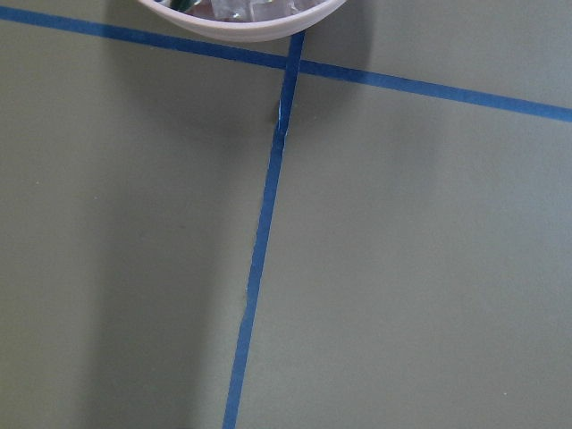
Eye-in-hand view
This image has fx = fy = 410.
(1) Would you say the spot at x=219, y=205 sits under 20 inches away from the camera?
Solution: yes
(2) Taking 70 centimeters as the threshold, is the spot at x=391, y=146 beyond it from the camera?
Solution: no
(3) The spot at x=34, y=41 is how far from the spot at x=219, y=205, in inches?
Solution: 7.4 inches
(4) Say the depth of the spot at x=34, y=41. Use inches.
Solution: 12.5 inches
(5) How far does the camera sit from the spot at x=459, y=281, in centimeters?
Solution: 33.2 centimeters
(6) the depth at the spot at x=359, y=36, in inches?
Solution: 12.6 inches
